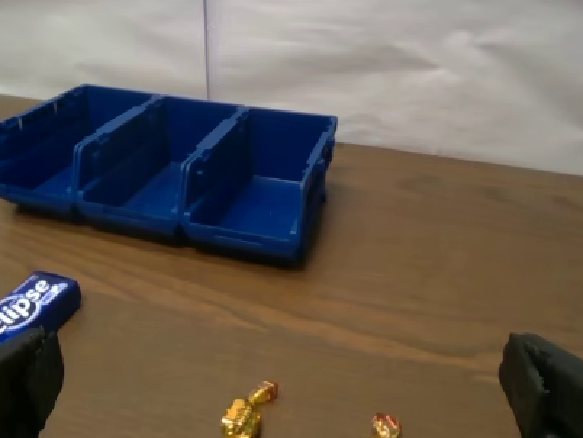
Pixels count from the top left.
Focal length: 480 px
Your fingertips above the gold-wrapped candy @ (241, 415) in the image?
yes
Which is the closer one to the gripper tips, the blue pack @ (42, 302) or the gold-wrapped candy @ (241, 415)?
gold-wrapped candy
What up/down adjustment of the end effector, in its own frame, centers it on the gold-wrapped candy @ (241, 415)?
0.164 m down
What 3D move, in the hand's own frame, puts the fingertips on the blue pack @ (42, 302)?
0.164 m left, 0.140 m down, 0.163 m forward
